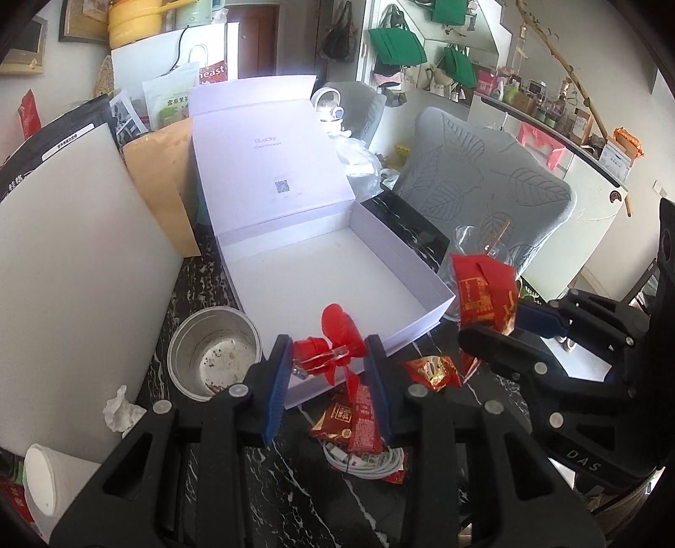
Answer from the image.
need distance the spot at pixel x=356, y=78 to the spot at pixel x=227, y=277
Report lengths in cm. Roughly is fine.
198

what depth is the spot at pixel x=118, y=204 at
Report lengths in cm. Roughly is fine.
22

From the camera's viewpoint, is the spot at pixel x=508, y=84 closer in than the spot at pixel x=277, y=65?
yes

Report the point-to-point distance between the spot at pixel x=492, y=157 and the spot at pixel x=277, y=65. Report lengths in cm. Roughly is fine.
381

